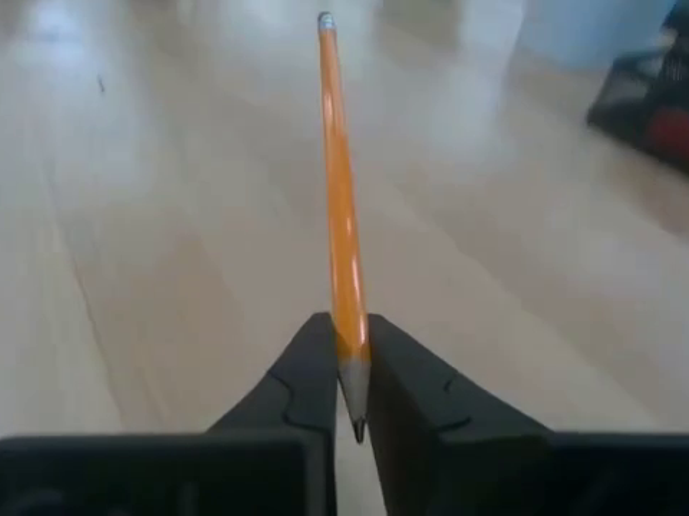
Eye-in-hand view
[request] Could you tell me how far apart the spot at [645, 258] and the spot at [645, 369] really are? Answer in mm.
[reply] approximately 61mm
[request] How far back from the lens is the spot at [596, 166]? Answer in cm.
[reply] approximately 25.3cm
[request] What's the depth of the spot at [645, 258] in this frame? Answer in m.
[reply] approximately 0.202m
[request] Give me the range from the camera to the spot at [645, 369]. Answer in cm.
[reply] approximately 16.0cm
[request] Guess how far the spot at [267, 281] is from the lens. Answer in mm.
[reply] approximately 173mm
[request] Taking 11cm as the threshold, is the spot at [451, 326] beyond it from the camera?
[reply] yes
